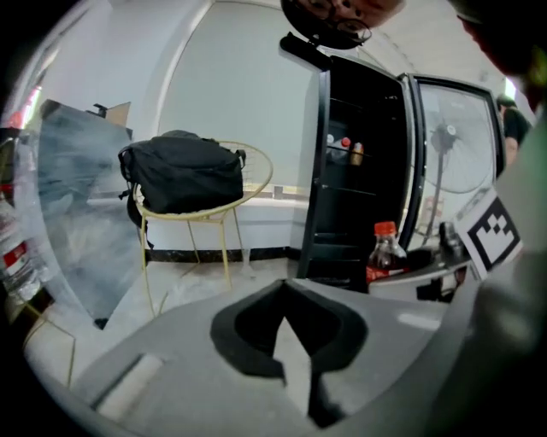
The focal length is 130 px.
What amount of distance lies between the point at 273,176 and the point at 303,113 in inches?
22.88

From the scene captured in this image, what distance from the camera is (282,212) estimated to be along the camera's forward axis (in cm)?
78.3

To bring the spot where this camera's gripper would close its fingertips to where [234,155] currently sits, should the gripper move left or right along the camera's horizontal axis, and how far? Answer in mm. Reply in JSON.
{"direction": "left", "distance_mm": 166}

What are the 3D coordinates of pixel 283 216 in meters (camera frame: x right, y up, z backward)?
(0.035, 0.005, -0.792)

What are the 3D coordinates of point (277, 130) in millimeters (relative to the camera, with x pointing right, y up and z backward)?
(-3, 638, -835)

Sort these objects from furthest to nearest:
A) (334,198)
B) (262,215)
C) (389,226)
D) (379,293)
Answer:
(262,215), (334,198), (389,226), (379,293)

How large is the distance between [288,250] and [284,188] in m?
0.464

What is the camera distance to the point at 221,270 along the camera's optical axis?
0.702m

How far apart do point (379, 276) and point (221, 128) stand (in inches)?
40.97

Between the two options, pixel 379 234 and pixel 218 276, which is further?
pixel 218 276

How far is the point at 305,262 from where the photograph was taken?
0.428m

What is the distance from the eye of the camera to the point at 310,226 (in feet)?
1.289

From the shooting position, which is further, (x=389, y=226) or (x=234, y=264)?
(x=234, y=264)

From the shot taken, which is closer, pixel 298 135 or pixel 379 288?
pixel 379 288

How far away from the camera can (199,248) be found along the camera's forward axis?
0.713m

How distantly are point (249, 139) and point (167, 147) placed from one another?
0.667m

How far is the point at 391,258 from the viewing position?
131 mm

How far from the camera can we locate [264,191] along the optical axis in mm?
946

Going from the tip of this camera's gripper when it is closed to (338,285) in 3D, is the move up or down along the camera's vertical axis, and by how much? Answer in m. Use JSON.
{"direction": "down", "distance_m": 0.263}

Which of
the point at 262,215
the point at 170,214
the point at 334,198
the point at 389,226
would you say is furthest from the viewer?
the point at 262,215

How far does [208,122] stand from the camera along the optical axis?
27.20 inches

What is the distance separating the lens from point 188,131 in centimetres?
66.5

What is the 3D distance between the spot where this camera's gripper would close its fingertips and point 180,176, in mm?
334

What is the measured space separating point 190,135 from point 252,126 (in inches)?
19.28

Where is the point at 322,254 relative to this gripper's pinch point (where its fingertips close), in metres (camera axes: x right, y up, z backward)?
(0.202, -0.123, -0.461)

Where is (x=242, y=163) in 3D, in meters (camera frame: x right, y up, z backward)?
(-0.146, 0.223, -0.499)

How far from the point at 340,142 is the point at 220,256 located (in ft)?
2.889
